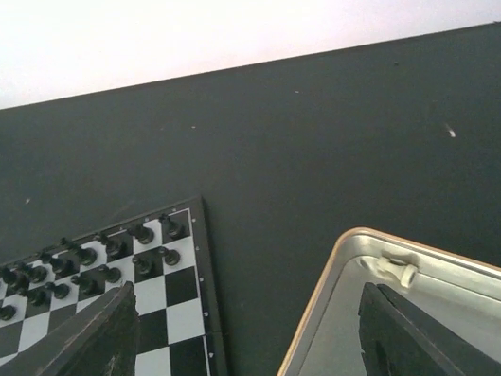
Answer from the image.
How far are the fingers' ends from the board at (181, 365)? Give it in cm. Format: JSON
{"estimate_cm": 23.6}
